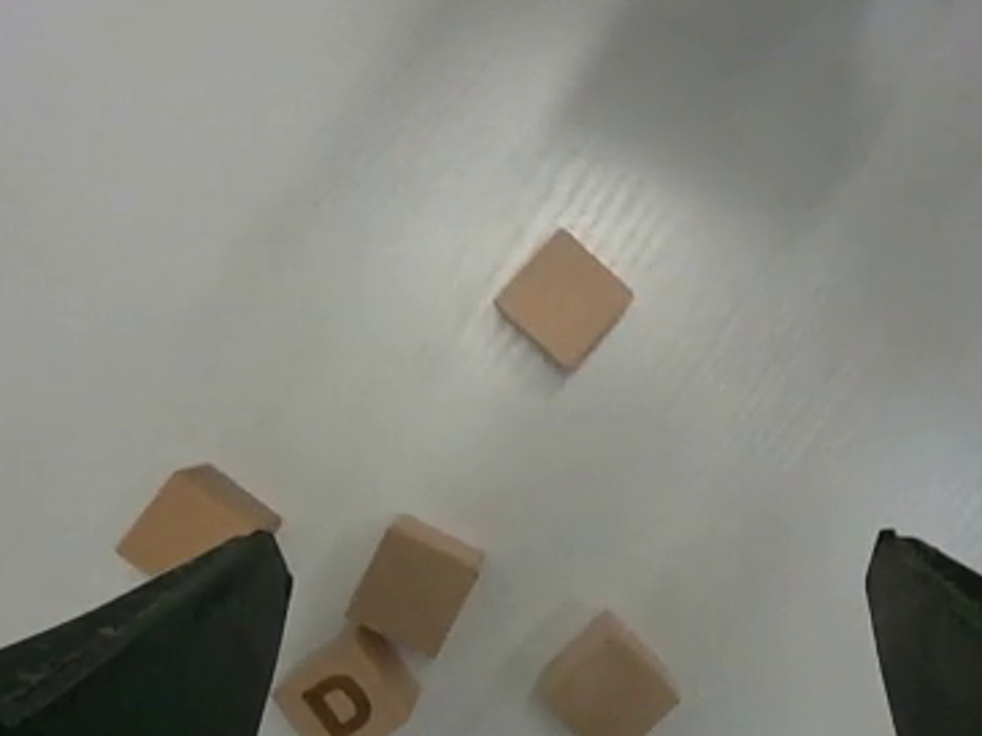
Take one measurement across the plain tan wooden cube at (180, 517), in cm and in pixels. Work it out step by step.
Physical size ≈ 3.7 cm
Edge pixels: (120, 541), (246, 492)
Size in pixels = sqrt((246 - 120)^2 + (541 - 492)^2) = 135 px
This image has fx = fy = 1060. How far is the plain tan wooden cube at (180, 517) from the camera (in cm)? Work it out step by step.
Depth = focal length * physical size / size in pixels = 1060 * 3.7 / 135 = 29.1 cm
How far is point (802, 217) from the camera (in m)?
0.338
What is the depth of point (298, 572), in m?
0.333
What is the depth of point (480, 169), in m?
0.331
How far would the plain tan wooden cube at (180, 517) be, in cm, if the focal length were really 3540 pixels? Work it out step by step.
Depth = focal length * physical size / size in pixels = 3540 * 3.7 / 135 = 97.0 cm
